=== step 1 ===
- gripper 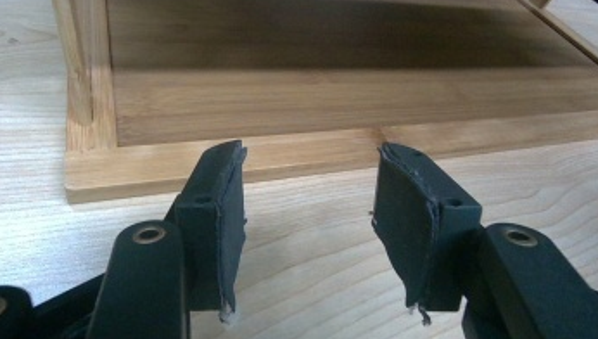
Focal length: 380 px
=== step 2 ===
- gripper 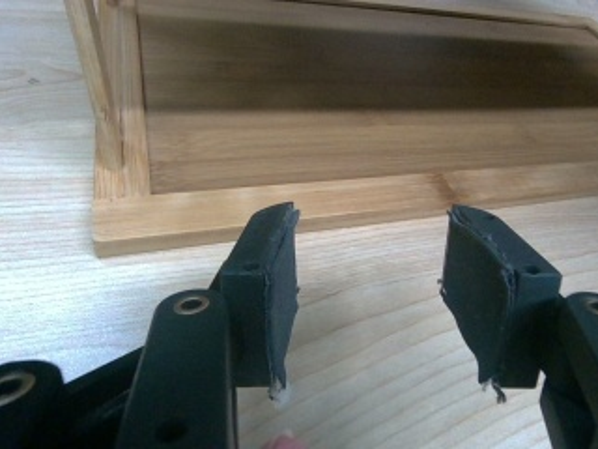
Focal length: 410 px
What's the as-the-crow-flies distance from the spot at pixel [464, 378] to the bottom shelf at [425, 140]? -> about 131 mm
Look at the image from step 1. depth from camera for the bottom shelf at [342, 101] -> about 227 mm
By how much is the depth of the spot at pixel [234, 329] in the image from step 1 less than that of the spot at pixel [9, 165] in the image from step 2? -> 41 mm
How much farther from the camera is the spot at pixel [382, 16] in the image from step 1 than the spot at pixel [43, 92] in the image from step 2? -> 111 mm
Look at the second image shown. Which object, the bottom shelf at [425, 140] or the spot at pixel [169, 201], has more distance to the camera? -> the bottom shelf at [425, 140]
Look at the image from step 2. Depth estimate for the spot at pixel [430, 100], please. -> about 252 mm
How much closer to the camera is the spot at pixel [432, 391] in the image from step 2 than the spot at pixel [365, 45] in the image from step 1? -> 138 mm
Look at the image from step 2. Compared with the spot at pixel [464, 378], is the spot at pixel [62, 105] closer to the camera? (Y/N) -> N
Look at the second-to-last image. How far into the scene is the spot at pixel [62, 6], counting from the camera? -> about 119 mm
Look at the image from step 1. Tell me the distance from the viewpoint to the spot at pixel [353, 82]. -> about 243 mm
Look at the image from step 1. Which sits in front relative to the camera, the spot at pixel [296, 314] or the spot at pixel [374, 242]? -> the spot at pixel [296, 314]
